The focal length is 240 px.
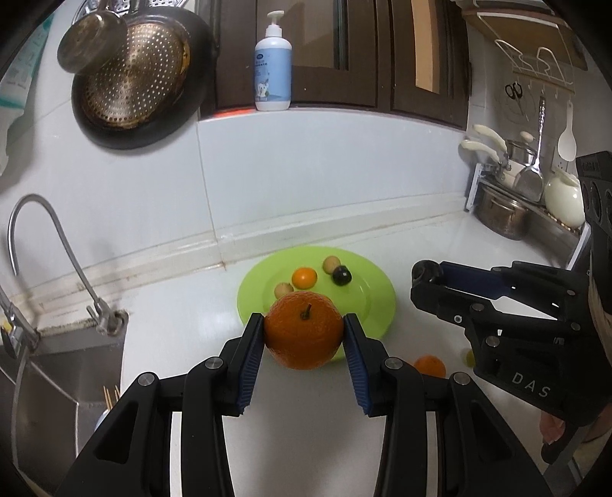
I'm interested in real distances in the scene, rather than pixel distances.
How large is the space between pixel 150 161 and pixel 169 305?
8.75 inches

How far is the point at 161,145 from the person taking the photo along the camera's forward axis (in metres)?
0.27

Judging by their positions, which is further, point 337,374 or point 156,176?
point 156,176

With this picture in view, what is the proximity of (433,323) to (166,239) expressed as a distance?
17.24 inches

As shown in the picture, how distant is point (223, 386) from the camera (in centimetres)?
7.0

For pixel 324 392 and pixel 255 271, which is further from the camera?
pixel 255 271

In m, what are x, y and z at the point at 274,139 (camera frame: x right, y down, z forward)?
(-0.045, -0.187, 0.332)

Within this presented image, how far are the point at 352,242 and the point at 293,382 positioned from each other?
29.9 cm

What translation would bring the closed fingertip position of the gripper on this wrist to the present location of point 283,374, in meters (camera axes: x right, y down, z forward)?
(-0.022, 0.093, 0.108)

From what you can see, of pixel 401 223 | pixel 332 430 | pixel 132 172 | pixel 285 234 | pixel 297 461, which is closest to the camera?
pixel 297 461

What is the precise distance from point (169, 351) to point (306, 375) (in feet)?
0.59

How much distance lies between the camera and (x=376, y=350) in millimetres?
90

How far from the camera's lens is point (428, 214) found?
1.798 feet

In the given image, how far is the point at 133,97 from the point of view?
0.593 ft

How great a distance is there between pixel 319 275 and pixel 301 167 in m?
0.18

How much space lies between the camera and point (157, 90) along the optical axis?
19.1 centimetres

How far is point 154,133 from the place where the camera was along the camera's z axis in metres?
0.24

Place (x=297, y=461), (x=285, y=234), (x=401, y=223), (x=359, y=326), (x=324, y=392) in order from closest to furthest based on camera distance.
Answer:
(x=359, y=326) → (x=297, y=461) → (x=324, y=392) → (x=285, y=234) → (x=401, y=223)

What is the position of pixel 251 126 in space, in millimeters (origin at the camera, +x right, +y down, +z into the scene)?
(-77, -199, 307)

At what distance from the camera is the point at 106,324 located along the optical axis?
25.7 cm

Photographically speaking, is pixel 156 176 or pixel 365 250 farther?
pixel 365 250

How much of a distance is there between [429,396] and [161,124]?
14.35 inches

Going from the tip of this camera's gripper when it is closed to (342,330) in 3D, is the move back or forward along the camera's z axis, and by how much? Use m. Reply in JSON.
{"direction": "back", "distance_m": 0.020}

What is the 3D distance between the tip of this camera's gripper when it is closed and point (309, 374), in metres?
0.14

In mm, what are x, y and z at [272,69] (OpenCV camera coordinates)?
(-47, -287, 268)

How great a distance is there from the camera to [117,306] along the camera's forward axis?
30.9 centimetres

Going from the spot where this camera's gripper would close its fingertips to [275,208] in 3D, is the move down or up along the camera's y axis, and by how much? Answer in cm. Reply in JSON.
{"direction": "up", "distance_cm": 12.4}
